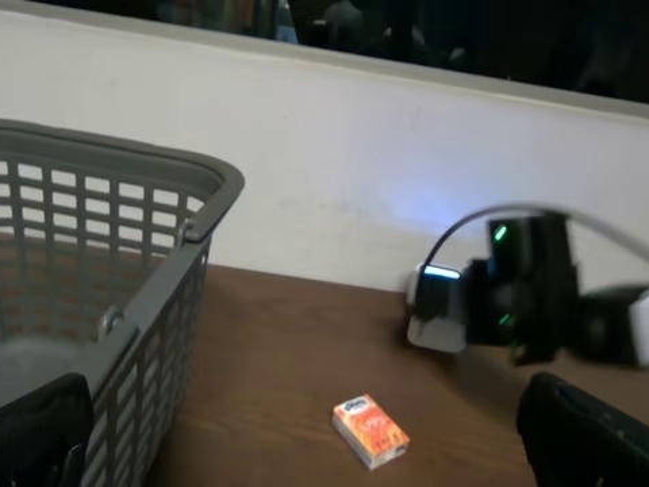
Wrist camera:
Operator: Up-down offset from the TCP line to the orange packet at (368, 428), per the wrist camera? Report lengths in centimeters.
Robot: Down by 32.5 cm
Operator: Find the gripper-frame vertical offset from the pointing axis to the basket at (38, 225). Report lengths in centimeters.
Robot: Down by 10.9 cm
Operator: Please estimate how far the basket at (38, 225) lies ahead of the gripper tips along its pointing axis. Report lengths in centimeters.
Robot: 34.1 cm
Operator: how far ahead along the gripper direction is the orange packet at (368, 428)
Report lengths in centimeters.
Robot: 27.6 cm
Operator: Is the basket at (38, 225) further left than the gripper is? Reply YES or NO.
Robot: YES
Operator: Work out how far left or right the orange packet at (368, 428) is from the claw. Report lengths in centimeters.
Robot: Right by 7.8 cm
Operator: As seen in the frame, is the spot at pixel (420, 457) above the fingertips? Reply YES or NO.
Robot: NO
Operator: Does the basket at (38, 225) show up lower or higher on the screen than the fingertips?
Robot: Higher
